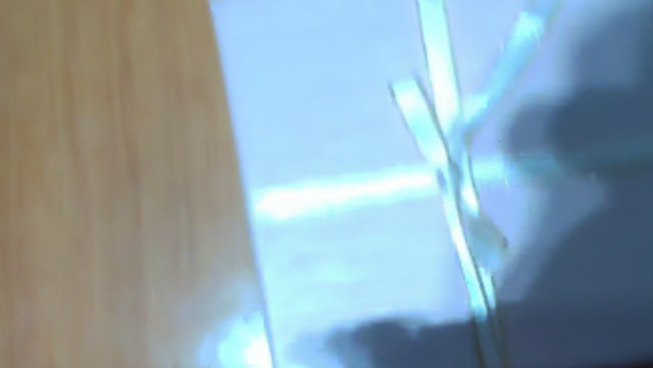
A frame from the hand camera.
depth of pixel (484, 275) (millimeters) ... 294
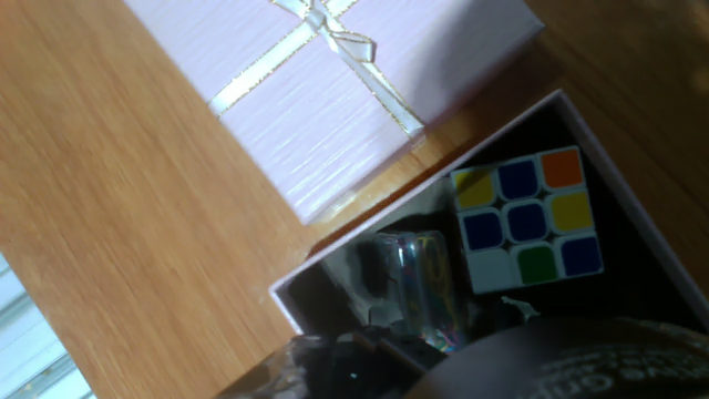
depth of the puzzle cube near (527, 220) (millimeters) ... 214
